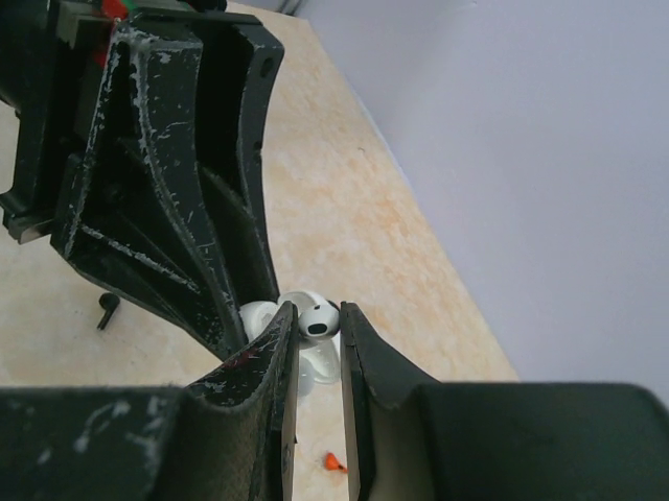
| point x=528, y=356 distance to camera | 0.698 meters |
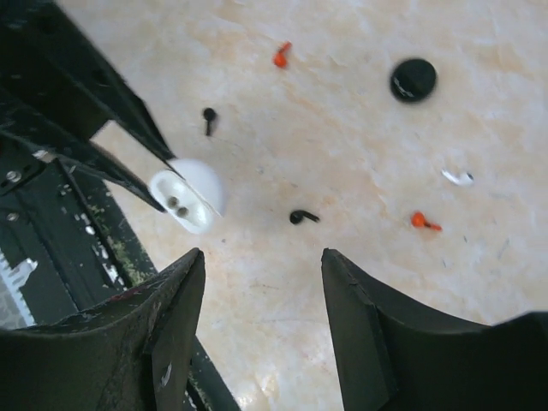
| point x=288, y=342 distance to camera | 0.365 meters |
